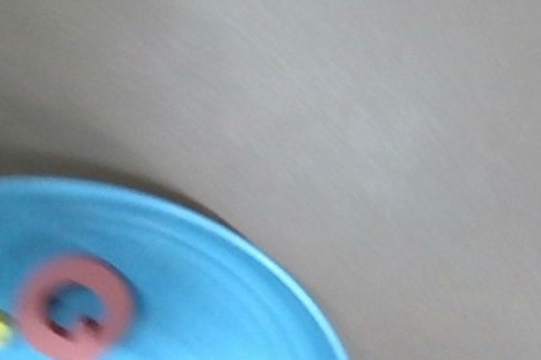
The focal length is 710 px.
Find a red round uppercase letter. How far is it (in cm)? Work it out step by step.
Pixel: (77, 346)
Edges: (42, 353), (106, 264)
Apparent size = √((106 - 42)² + (353 - 264)²) = 110 px
True size ≈ 3.2 cm
Distance = focal length × true size / apparent size = 710 × 3.2 / 110 = 20.7 cm
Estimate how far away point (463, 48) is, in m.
0.24
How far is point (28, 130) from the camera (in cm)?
20.2
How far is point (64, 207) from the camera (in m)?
0.19
